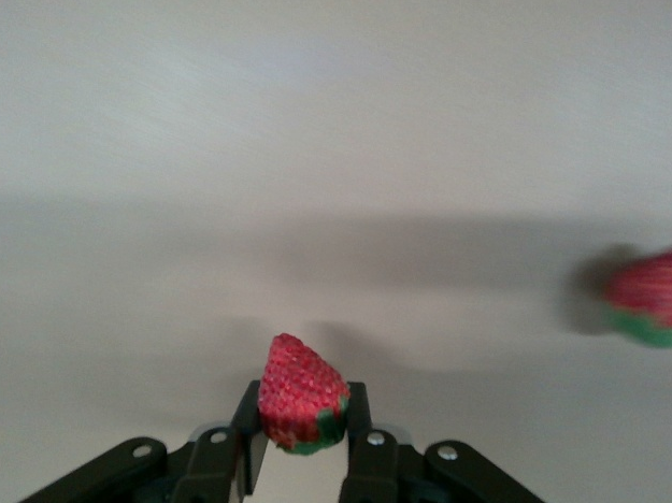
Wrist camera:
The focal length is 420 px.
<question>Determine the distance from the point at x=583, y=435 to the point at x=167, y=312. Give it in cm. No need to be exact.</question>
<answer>20 cm</answer>
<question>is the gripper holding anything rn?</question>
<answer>Yes, it has a red strawberry with a green base between its jaws.</answer>
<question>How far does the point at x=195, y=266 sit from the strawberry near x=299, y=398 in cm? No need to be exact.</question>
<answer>8 cm</answer>
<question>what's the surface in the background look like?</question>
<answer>It's a plain, pale grey surface with soft blurry shadows across it.</answer>
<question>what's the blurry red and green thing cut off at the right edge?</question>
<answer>a strawberry</answer>
